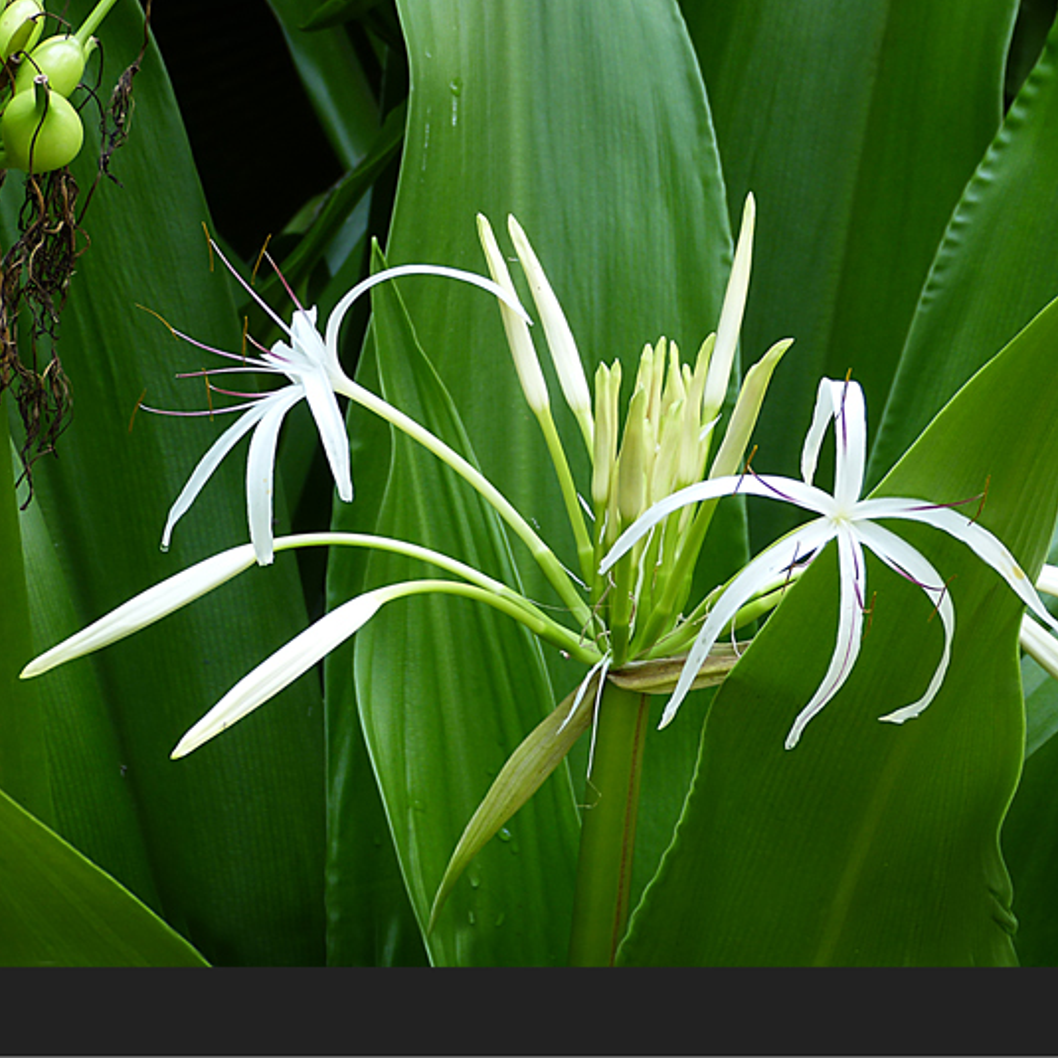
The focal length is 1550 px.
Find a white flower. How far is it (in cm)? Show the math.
Pixel: (851, 550)
Edges: (617, 542), (1021, 566)
Size in pixels = sqrt((1021 - 617)**2 + (566 - 542)**2) = 405 px
Physical size ~ 14.0 cm
Distance = focal length * physical size / size in pixels = 1550 * 14.0 / 405 = 53.6 cm
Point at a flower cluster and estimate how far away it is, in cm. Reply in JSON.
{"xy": [627, 517], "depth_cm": 60.1}
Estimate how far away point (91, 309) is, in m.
0.90
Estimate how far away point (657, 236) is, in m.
0.89
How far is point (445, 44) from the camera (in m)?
0.88
